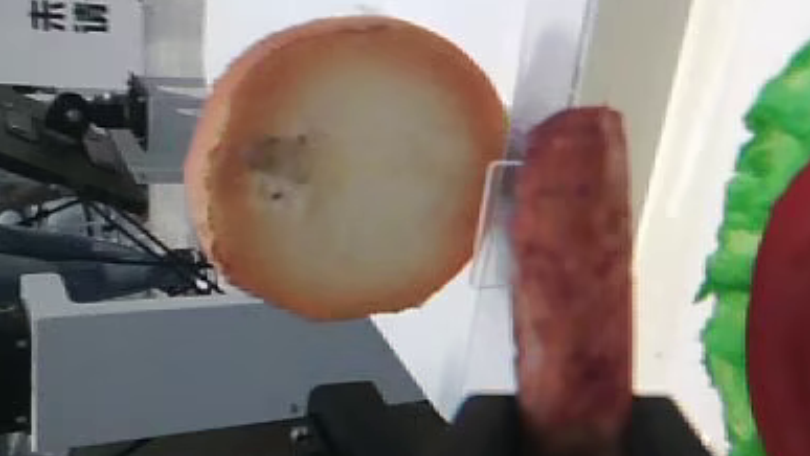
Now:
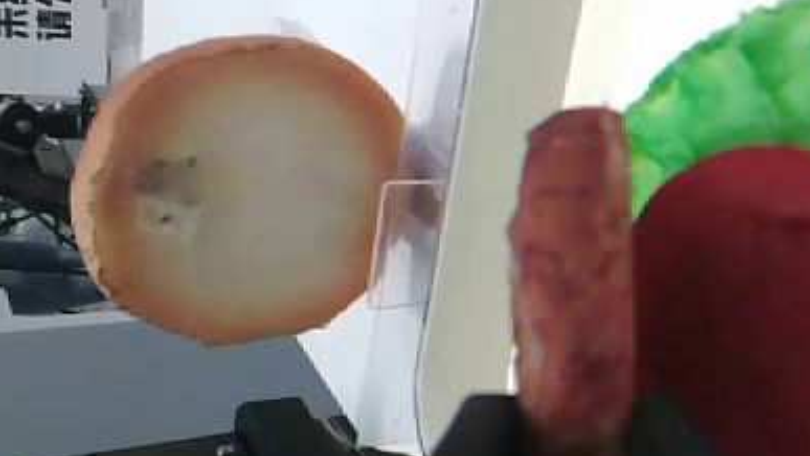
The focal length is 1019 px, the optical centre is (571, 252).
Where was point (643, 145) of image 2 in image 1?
[783, 120]
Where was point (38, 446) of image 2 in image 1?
[96, 429]
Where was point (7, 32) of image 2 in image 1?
[44, 24]
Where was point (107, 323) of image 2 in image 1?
[161, 308]
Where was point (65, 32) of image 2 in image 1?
[101, 25]
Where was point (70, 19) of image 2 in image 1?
[105, 13]
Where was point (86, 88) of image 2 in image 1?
[134, 79]
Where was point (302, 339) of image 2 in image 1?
[381, 323]
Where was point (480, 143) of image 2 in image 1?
hidden
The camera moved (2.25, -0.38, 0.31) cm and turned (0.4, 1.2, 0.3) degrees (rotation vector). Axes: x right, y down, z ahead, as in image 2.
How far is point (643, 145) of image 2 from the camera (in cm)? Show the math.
Same point in image 1: (783, 120)
Lens distortion: small
Corrected for the turn = (783, 120) rotated by (-0.4, -1.2, -0.3) degrees = (760, 127)
Shift in x = 760 - 643 = 117 px
Pixels from centre = 760 - 571 = 189 px
Depth = (focal length · move right - pixels from centre · move ahead) / shift = (1019 · 2.25 - 189 · 0.31) / 117 = (2292.75 - 58.59) / 117 = 2234.16 / 117 = 19.1 cm
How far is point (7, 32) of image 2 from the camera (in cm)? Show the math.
Same point in image 1: (44, 24)
Lens distortion: small
Corrected for the turn = (44, 24) rotated by (-0.4, -1.2, -0.3) degrees = (16, 32)
Shift in x = 16 - 7 = 9 px, too small to triangulate
Depth by eye ≈ 252.6 cm
